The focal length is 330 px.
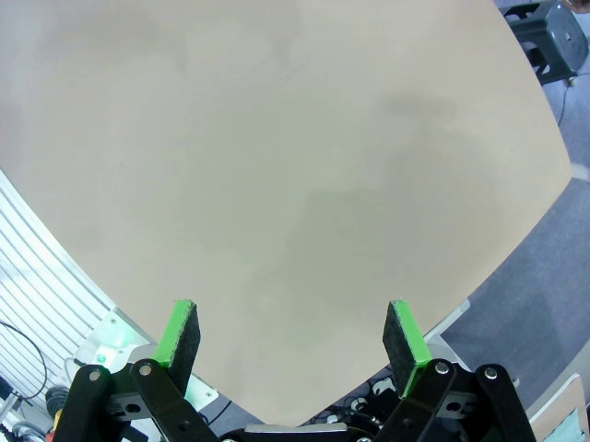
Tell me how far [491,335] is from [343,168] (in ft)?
5.70

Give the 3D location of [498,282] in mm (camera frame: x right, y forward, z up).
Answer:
(1026, 1474, -276)

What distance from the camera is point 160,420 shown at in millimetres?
69

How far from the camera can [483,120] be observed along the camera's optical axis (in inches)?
13.71

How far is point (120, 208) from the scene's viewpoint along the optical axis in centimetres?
31.3

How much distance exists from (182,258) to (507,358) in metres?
2.08

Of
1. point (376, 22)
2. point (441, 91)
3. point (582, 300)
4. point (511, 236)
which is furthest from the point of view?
point (582, 300)

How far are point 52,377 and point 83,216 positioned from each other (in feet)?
1.48

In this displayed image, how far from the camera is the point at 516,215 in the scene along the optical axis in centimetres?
39.2

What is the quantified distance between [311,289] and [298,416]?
20.6cm

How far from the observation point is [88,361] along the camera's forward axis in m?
0.48

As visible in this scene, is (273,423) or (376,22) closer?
(376,22)

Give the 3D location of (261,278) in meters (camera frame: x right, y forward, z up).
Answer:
(-0.038, 0.356, -0.054)

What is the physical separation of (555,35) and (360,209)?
1.18 meters

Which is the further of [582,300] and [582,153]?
[582,300]

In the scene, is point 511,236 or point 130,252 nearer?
point 130,252

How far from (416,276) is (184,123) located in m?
0.31

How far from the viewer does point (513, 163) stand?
37.0 cm

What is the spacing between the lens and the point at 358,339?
0.40 metres

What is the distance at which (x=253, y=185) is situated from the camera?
12.96 inches

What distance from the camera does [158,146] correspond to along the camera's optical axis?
11.96 inches

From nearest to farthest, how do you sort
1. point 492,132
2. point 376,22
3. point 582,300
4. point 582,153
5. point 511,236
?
1. point 376,22
2. point 492,132
3. point 511,236
4. point 582,153
5. point 582,300

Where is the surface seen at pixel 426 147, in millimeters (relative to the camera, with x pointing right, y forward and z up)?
(144, 346, 90)
